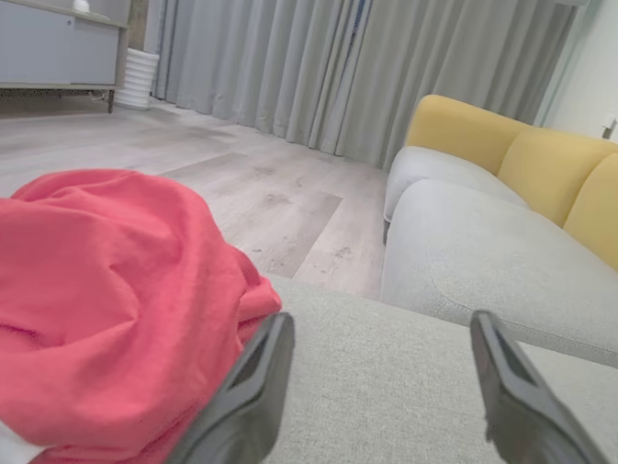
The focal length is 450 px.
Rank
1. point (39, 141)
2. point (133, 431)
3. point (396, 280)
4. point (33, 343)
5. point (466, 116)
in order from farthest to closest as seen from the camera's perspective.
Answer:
point (466, 116)
point (39, 141)
point (396, 280)
point (33, 343)
point (133, 431)

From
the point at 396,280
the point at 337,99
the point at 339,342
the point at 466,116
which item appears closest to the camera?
the point at 339,342

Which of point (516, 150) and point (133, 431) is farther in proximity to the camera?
point (516, 150)

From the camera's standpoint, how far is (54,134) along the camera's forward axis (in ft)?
7.202

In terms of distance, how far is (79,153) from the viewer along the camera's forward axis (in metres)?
2.014

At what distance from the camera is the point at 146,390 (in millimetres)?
185

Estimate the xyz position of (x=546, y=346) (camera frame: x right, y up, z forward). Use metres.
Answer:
(0.363, -0.173, 0.627)

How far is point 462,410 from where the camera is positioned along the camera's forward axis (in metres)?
0.307

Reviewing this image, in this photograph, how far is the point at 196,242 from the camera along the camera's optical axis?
0.243 meters

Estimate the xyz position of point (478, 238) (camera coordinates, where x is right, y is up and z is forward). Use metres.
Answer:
(0.358, -0.011, 0.914)

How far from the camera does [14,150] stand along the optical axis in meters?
1.859

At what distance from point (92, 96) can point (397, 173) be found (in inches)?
84.95

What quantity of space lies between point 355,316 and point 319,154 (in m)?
3.147

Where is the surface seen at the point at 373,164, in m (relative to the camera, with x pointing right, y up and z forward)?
(0.542, 0.560, 3.781)

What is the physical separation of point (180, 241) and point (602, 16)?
3373mm

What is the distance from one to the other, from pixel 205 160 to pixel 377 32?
188.3 cm

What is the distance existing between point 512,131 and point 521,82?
104.6cm

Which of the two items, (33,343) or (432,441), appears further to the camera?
(432,441)

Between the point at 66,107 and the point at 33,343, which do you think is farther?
the point at 66,107

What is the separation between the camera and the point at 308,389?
30.1 centimetres

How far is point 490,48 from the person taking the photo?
3.397 m

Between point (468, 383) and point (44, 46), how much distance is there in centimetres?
250.5

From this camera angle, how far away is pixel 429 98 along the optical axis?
284.3cm
